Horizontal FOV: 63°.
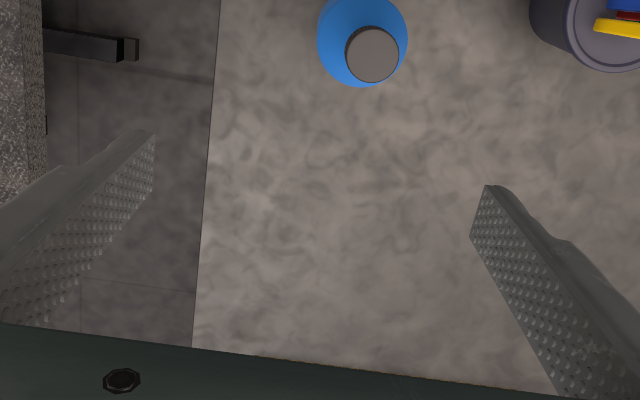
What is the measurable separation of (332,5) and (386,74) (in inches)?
3.78

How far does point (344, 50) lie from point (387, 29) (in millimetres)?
39

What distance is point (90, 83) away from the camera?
126.8 centimetres

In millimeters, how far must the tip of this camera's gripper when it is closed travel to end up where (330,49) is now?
186

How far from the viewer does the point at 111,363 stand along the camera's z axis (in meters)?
0.072

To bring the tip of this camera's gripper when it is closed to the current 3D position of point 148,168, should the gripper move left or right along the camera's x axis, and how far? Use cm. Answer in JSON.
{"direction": "left", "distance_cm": 6.3}

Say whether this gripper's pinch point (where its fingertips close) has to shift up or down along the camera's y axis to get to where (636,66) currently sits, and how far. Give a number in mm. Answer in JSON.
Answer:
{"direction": "up", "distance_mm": 102}

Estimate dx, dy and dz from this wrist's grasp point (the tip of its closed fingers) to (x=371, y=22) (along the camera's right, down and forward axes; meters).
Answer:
(0.034, -0.110, 0.133)

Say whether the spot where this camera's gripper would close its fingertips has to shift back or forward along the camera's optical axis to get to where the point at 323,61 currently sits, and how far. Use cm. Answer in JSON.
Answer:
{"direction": "forward", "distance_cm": 17.8}

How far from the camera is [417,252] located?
1.996 feet

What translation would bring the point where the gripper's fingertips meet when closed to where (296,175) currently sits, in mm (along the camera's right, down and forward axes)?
(-25, -21, 364)

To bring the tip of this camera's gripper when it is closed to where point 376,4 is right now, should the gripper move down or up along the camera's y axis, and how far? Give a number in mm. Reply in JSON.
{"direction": "up", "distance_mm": 129}

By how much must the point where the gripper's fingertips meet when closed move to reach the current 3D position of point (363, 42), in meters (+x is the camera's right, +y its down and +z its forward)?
(0.026, -0.087, 0.099)

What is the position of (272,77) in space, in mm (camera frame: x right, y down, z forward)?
(-48, -124, 532)

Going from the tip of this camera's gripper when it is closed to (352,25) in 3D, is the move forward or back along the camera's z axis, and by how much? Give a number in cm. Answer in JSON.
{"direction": "forward", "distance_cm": 13.6}

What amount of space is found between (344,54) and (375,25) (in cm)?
3.1

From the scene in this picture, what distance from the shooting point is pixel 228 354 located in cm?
7.7

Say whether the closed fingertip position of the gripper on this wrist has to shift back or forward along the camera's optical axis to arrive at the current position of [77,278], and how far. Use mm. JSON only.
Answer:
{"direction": "back", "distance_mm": 67}

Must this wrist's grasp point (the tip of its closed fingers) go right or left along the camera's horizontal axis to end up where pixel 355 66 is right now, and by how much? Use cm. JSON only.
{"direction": "right", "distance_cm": 2.2}

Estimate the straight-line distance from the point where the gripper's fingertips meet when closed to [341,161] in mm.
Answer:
360
